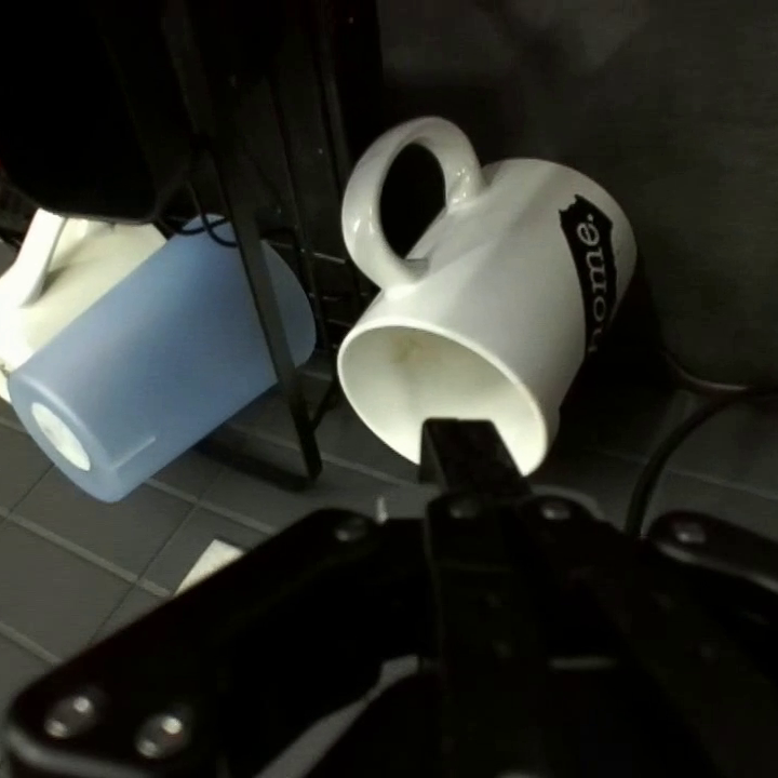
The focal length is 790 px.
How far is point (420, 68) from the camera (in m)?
0.324
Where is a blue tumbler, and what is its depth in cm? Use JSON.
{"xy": [171, 358], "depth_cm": 34.2}
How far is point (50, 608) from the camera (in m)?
0.368
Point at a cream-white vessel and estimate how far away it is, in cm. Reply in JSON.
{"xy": [90, 277], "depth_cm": 38.1}
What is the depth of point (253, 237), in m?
0.260
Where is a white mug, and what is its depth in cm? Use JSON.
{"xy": [510, 270], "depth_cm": 28.0}
